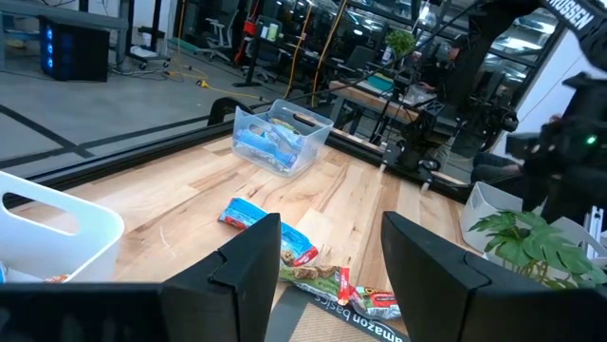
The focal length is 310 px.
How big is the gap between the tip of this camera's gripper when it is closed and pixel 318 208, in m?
0.373

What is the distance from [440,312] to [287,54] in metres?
4.993

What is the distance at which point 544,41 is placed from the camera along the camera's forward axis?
3512mm

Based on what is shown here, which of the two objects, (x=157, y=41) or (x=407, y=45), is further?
(x=157, y=41)

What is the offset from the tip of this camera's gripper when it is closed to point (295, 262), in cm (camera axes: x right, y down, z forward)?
(-2.1, 7.4, 21.3)

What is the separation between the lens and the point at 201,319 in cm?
4.4

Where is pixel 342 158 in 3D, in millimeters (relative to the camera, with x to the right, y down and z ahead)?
(88, -38, 729)

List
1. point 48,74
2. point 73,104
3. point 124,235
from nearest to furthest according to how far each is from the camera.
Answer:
point 124,235
point 73,104
point 48,74

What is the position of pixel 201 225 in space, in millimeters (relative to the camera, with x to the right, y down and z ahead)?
(-122, 60, 358)

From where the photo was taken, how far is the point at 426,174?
73.0 cm

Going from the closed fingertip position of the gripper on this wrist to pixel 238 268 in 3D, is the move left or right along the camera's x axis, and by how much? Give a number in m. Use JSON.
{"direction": "left", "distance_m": 0.025}

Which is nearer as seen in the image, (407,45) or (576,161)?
(576,161)

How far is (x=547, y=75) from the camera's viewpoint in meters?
3.536

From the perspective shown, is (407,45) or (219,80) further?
(219,80)

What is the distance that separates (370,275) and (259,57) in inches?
195.13

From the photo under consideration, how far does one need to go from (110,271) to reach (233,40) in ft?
17.407

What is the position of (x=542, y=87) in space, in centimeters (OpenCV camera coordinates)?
(278.2, -101.4, 357.4)

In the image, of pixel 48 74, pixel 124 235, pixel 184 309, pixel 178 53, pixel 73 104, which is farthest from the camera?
pixel 178 53

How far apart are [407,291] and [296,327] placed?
0.216 meters

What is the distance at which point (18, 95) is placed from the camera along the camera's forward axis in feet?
7.599

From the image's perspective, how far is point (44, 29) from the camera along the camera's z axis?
2627 mm

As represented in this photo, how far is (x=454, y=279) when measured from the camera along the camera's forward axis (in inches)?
2.47

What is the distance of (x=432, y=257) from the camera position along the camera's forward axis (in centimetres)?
7.2

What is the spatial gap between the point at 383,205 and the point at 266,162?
8.97 inches

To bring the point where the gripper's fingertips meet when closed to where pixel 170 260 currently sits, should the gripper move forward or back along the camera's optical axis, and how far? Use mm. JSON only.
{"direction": "forward", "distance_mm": 186}

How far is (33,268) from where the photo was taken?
0.234 meters

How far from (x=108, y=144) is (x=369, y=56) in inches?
137.74
